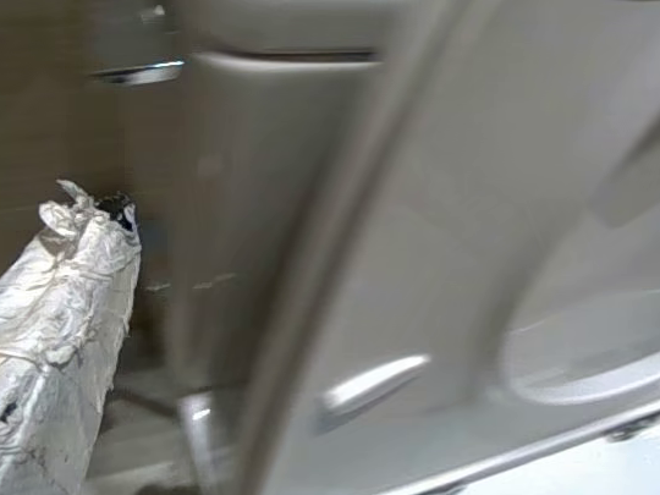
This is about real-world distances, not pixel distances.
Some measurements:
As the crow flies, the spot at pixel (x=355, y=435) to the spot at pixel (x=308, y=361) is 8 centimetres.
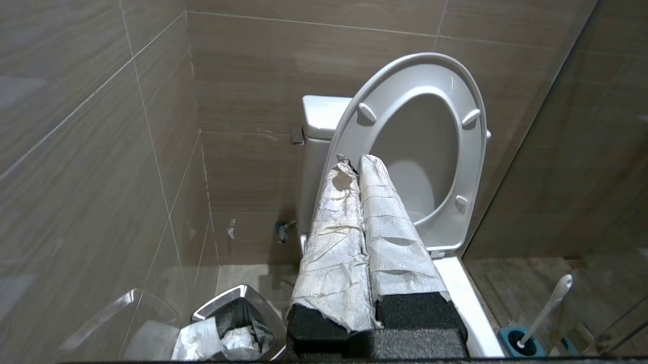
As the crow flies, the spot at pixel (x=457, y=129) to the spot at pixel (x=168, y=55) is 57 centimetres.
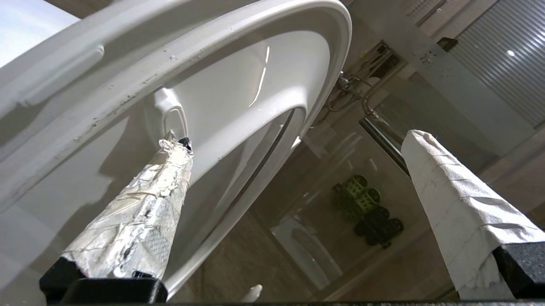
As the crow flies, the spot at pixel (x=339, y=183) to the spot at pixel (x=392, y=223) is 36 centimetres.
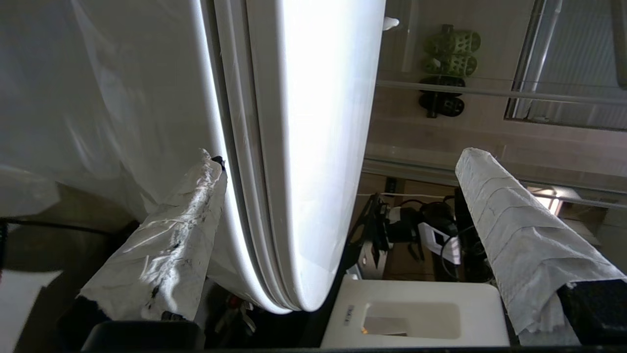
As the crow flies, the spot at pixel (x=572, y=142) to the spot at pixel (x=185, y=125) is 182 centimetres.
